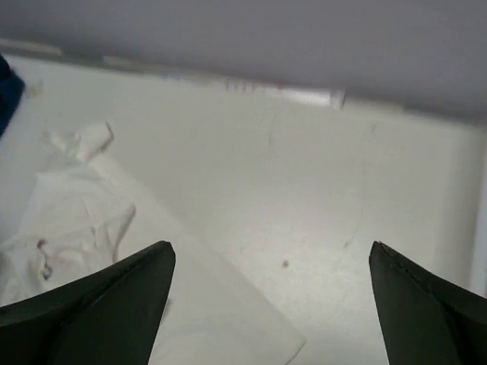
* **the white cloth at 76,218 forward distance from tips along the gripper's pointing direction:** 0.210 m
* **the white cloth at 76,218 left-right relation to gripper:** Left
